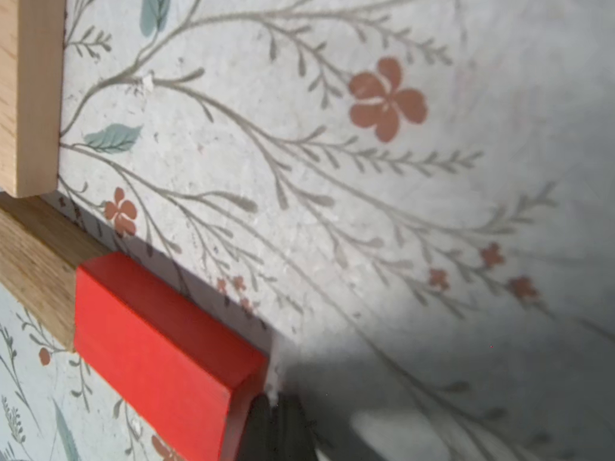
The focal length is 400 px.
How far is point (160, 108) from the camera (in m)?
0.11
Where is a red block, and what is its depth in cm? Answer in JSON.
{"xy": [184, 370], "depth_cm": 9.3}
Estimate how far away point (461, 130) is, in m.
0.07
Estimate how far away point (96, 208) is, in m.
0.13
